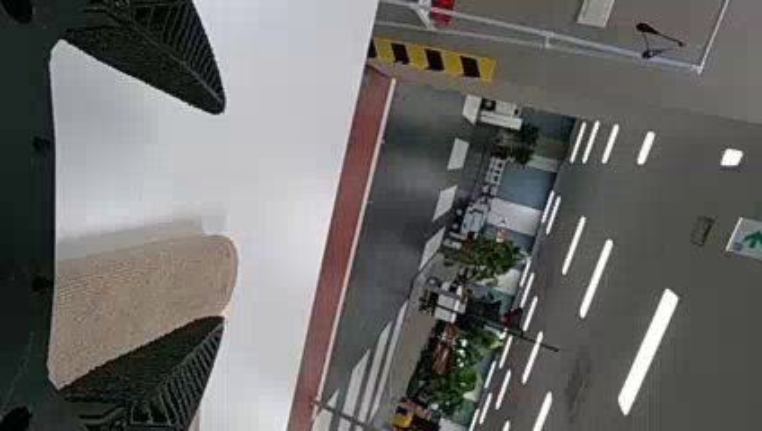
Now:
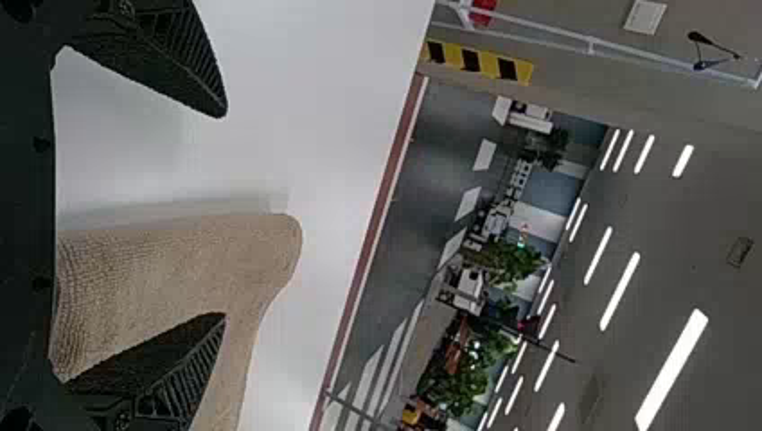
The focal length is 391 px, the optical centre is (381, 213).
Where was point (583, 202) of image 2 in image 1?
[556, 194]
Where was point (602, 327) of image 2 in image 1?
[582, 315]
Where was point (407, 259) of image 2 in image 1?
[387, 261]
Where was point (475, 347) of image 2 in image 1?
[462, 345]
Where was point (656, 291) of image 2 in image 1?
[630, 275]
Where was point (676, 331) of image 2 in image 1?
[650, 311]
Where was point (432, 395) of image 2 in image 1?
[423, 397]
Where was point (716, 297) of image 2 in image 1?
[685, 277]
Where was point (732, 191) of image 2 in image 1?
[692, 174]
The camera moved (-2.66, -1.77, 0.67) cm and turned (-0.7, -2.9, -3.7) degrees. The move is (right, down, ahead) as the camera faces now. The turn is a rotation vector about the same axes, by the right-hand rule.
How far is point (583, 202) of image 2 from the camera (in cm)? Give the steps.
Match in image 1: (556, 194)
Lens distortion: small
With the camera's turn undone = (556, 194) rotated by (0.7, 2.9, 3.7) degrees = (581, 201)
Parallax in x = 581 - 583 = -2 px, too small to triangulate
Depth by eye ~ 1165.7 cm
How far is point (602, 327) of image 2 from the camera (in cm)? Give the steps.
Match in image 1: (582, 315)
Lens distortion: small
With the camera's turn undone = (582, 315) rotated by (0.7, 2.9, 3.7) degrees = (600, 326)
Parallax in x = 600 - 602 = -2 px, too small to triangulate
Depth by eye ~ 571.2 cm
